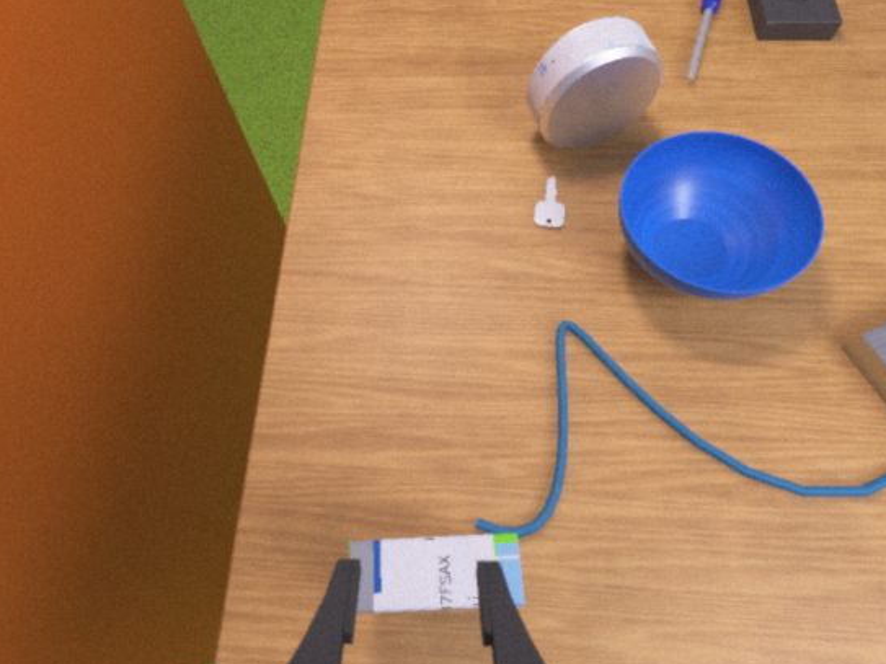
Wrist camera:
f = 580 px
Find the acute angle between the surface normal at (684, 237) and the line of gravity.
0 deg
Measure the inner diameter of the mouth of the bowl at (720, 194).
113 mm
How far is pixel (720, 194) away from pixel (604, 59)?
121 mm
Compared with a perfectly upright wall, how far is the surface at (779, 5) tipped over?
89 deg
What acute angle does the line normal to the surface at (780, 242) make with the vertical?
51 deg
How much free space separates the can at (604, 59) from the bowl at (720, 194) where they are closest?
41 mm
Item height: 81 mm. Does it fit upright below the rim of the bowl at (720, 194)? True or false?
False
